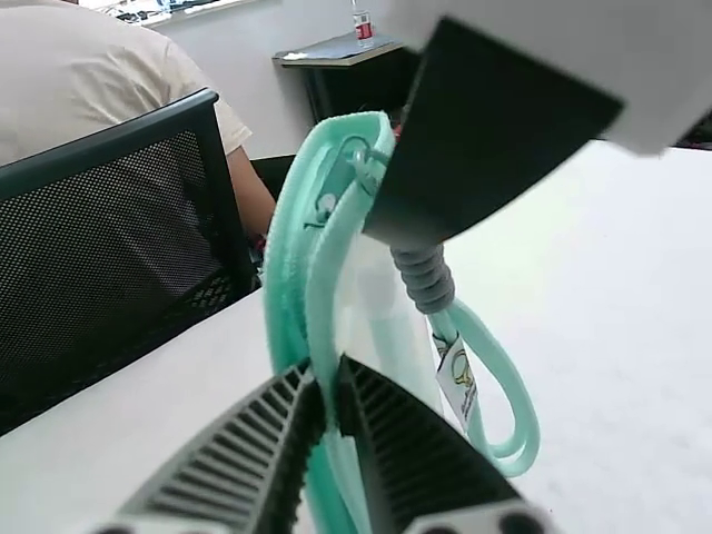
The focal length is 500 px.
- Depth estimate for pixel <260, 498>, please.
- 8.7 cm
- Compute the depth of pixel <467, 270> in camera coordinates.
- 43.6 cm
- How far is pixel <688, 332> beyond pixel <338, 365> as seen from the camera?
- 19.5 cm
- Now find how far pixel <260, 498> is from pixel <265, 496>.
- 0.1 cm
- Of pixel <284, 116> and pixel <106, 284>, which sits deeper in the scene?
- pixel <284, 116>
- What's the depth to pixel <265, 496>?
- 8.7 cm
- distance pixel <467, 270> and pixel <106, 284>
- 46.7 cm
